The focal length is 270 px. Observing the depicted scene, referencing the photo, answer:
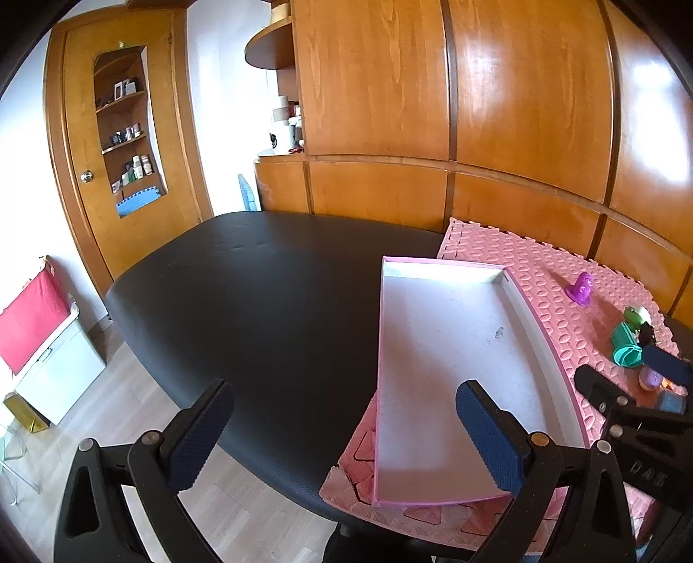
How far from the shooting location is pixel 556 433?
0.554 ft

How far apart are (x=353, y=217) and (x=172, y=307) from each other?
49.4 cm

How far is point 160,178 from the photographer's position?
1.362m

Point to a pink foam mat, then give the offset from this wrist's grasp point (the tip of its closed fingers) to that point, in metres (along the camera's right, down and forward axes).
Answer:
(537, 260), offset (0.374, -0.115, 0.283)

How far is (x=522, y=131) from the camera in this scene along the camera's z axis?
0.369m

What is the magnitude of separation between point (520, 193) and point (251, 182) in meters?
0.922

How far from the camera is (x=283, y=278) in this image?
462mm

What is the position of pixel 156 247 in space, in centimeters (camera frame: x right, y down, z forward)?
(-126.7, -36.9, 144.0)

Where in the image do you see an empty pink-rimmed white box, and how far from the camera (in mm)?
(455, 355), 256 mm

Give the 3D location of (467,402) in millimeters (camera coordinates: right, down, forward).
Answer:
(51, 42, 97)

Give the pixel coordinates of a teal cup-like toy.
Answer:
[626,347]

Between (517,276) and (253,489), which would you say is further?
(253,489)

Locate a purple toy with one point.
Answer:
[581,291]

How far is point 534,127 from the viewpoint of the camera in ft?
1.144

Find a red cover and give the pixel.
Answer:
(37, 315)

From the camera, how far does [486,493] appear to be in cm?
14.4

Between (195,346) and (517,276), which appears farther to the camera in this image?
(517,276)

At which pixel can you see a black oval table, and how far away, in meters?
(260, 295), 0.427 meters

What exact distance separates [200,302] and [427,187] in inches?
21.16

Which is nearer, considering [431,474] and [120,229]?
[431,474]

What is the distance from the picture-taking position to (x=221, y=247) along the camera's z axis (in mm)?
606

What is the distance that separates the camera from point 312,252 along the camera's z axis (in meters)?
0.532

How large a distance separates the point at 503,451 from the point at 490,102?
59.8 centimetres
